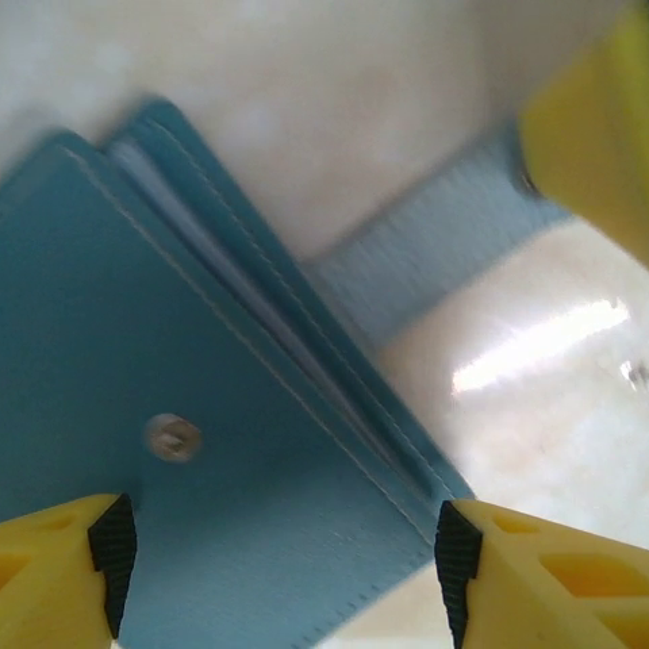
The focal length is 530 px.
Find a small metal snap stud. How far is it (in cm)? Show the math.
Position in the image: (172, 436)
Edges: (146, 426), (197, 451)
Apparent size = sqrt((197 - 146)^2 + (451 - 426)^2) = 57 px
Physical size ≈ 1.0 cm
Depth = focal length * physical size / apparent size = 530 * 1.0 / 57 = 9.3 cm
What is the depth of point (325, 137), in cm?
9.7
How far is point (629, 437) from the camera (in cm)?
11.6
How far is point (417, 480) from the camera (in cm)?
10.6
